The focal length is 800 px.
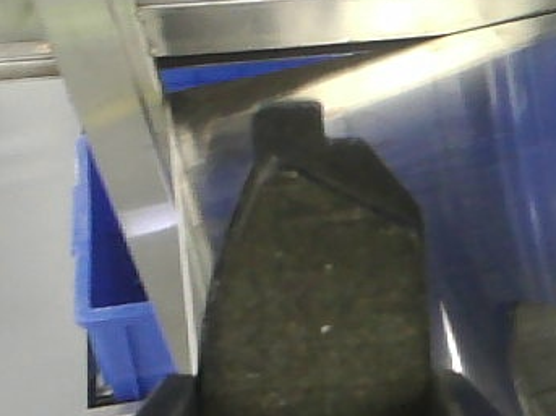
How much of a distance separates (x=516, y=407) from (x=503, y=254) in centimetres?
10.1

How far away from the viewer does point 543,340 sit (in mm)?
379

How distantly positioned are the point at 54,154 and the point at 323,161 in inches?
78.13

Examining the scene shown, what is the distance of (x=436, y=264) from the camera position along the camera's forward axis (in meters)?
0.437

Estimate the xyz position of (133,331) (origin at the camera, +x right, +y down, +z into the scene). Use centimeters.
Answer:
(-15.3, 13.1, 85.9)

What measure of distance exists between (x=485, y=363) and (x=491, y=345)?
12 millimetres

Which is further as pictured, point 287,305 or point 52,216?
point 52,216

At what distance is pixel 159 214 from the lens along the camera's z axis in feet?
2.182

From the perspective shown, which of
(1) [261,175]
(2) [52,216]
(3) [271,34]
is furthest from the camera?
(2) [52,216]

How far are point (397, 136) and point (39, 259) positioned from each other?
1335 millimetres

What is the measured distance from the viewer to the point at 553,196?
0.466 metres

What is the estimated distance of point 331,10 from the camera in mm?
601

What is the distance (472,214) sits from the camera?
0.464 m

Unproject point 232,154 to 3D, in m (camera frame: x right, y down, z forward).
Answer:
(-0.031, -0.036, 0.547)

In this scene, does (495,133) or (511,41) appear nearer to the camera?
(495,133)

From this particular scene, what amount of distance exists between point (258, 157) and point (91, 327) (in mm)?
767

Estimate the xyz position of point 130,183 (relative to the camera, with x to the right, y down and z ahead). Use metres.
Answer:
(-0.117, -0.019, 0.644)

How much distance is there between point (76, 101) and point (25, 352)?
1.055m

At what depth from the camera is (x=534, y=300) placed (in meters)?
0.408

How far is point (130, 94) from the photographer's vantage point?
598 millimetres

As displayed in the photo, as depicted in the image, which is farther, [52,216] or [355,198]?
[52,216]

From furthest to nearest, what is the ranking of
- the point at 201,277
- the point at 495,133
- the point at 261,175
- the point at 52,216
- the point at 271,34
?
the point at 52,216, the point at 271,34, the point at 495,133, the point at 201,277, the point at 261,175

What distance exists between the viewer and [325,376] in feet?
0.376
